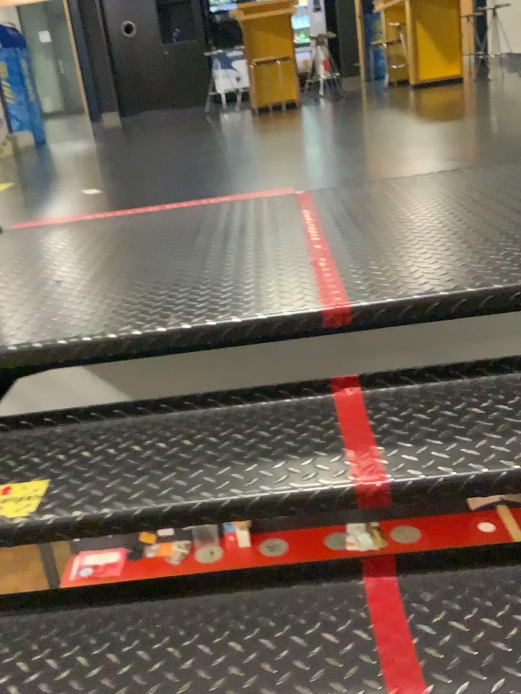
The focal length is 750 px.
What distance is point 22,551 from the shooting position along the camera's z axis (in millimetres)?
1153

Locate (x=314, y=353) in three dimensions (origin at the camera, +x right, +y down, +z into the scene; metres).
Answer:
(0.17, 0.02, 2.31)

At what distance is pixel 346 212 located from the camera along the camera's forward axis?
1.98 m

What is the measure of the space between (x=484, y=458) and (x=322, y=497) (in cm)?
24

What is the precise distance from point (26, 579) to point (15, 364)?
1.28ft

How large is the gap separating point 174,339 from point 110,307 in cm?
21

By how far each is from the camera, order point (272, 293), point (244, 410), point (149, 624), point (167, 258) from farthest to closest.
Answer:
point (167, 258) → point (272, 293) → point (244, 410) → point (149, 624)

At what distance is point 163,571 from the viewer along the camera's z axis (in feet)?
3.80

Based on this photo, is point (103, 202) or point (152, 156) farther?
point (152, 156)

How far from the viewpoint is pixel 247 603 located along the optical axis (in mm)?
1123

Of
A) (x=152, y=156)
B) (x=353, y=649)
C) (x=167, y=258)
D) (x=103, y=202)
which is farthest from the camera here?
(x=152, y=156)

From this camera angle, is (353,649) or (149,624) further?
(149,624)

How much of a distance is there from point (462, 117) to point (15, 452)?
299 cm

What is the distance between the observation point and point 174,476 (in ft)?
3.83

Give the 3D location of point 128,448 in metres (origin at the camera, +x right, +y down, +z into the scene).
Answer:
(-0.22, 0.17, 1.26)

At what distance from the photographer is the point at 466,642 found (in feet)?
3.28

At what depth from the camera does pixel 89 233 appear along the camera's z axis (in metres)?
2.15

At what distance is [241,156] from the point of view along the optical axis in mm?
3258

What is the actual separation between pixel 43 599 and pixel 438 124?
3.02 m

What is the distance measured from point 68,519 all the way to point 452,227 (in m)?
1.09

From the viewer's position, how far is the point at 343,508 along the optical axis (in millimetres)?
1107

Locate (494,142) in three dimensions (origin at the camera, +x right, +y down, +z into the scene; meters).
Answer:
(0.90, -0.79, 2.92)

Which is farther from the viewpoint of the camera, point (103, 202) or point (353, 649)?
point (103, 202)
